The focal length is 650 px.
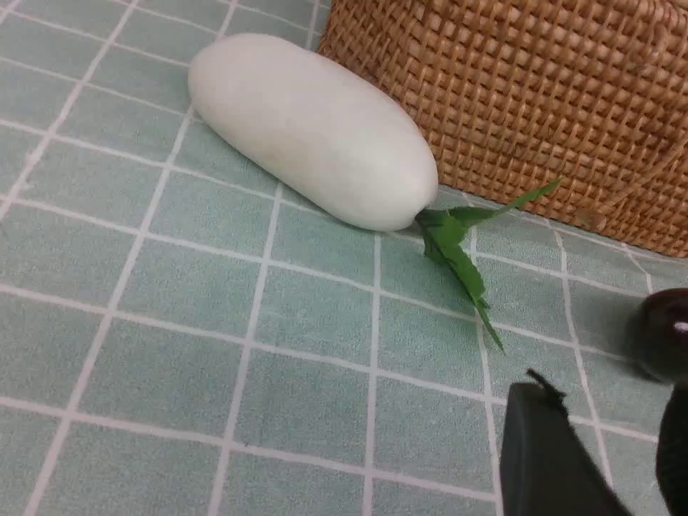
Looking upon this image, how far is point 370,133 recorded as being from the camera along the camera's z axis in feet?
0.90

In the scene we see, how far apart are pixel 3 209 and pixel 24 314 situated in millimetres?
50

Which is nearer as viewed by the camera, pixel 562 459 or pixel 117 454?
pixel 562 459

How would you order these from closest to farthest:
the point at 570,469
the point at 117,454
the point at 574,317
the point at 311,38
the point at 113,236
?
the point at 570,469
the point at 117,454
the point at 113,236
the point at 574,317
the point at 311,38

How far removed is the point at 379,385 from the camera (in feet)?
0.81

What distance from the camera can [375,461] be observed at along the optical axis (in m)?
0.23

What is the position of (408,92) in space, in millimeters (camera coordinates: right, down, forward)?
(29, -75, 294)

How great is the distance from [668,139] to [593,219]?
2.31 inches

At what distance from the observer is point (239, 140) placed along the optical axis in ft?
0.99

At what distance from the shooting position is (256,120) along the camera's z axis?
0.29 metres

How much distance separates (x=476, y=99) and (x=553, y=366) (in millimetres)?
124

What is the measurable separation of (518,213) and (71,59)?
0.798 ft

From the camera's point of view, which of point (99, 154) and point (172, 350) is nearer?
point (172, 350)

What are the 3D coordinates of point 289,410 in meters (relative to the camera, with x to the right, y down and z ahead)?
(-0.019, 0.054, 0.227)

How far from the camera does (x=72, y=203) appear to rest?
25.9cm

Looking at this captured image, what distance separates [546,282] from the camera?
0.33m

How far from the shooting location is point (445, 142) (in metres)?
0.31

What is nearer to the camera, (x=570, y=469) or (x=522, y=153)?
(x=570, y=469)

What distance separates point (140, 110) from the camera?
0.31 meters

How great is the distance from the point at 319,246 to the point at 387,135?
0.189 feet

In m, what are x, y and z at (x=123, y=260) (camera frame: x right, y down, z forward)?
(-0.084, 0.001, 0.248)

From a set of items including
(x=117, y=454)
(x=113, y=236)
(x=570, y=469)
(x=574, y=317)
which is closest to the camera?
(x=570, y=469)

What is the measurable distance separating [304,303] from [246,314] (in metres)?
0.03
